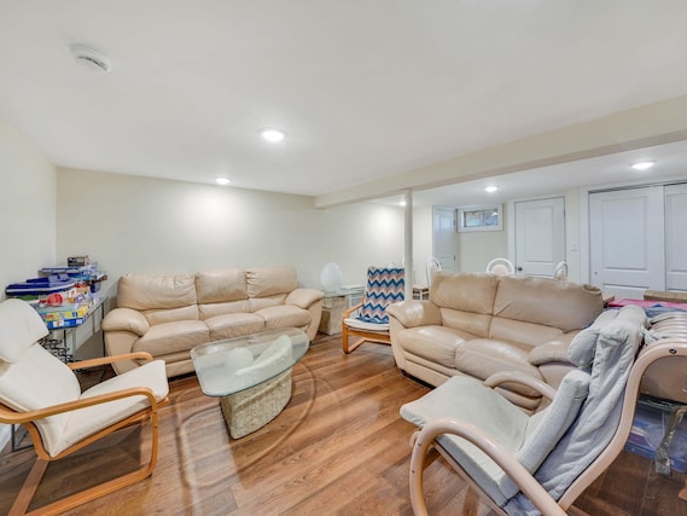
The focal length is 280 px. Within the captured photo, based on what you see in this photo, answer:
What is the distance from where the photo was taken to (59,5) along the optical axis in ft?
3.49

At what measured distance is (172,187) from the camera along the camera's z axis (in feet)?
12.1

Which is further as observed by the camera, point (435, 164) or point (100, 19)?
point (435, 164)

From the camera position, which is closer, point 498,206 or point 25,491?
point 25,491

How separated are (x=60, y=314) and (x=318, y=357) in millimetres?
2308

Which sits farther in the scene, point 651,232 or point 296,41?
point 651,232

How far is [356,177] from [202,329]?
2.49 m

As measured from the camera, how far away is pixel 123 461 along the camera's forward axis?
1.78 metres

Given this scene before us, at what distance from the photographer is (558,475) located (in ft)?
3.26

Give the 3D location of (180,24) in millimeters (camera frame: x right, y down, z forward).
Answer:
(-647, -929, 1142)

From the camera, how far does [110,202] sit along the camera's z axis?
10.9 feet

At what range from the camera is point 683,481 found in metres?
1.48

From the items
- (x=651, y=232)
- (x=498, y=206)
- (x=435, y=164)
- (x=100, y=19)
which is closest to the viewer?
(x=100, y=19)

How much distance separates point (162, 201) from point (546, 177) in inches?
191

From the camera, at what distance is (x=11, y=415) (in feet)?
4.32

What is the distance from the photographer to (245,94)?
1.65 m

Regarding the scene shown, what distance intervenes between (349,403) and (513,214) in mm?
4395

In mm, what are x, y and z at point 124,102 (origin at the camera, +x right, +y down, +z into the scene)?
(-1318, -943, 1743)

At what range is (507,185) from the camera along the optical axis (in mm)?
3936

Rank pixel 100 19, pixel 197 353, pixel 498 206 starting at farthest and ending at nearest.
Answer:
pixel 498 206, pixel 197 353, pixel 100 19

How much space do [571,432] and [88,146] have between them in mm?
3748

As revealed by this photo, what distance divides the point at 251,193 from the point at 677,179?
5543 mm

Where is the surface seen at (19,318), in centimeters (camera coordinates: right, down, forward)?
(-183, 34, 165)
